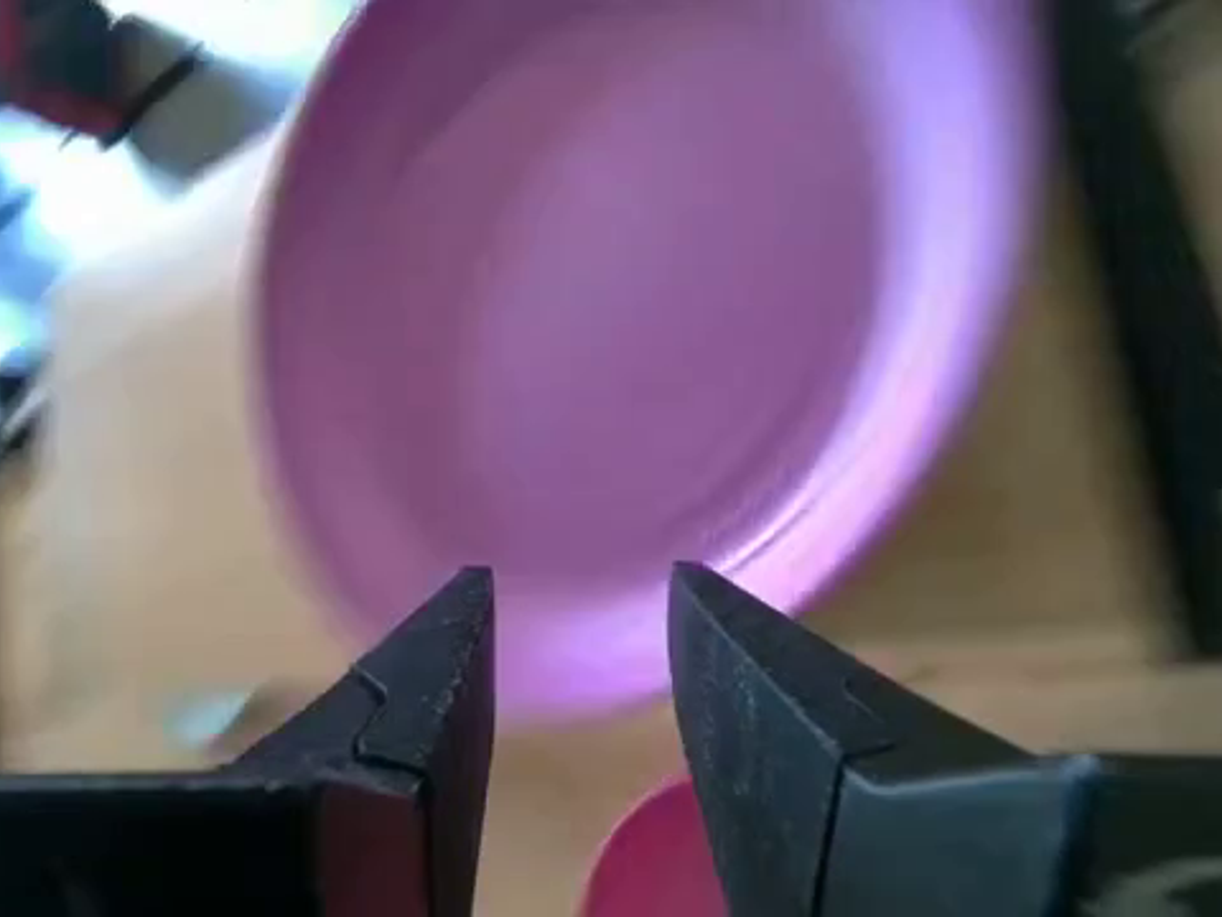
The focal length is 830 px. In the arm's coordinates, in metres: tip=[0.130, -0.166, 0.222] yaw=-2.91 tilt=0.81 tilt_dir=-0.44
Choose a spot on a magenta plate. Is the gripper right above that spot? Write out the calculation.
Magenta plate: at (609, 189)
Going straight down, the gripper lands at: (960, 568)
Offset right in the image ≈ -0.039 m
Offset up in the image ≈ 0.091 m
Image right, in the arm's axes = (cos(yaw), sin(yaw)) = (cos(-2.91), sin(-2.91)) = (-0.973, -0.230)
Image up, in the arm's axes = (-sin(yaw), cos(yaw)) = (0.230, -0.973)
Move = offset right × image right + offset up × image up = -0.039 × (-0.973, -0.230) + 0.091 × (0.230, -0.973) = (0.059, -0.080) m
Goal = tip + move = (0.130, -0.166) + (0.059, -0.080) = (0.189, -0.246) m
Distance to move = √(0.059² + (-0.080)²) = 0.099 m
Lined up (within 0.02 m)? 0.099 ≥ 0.02, so no
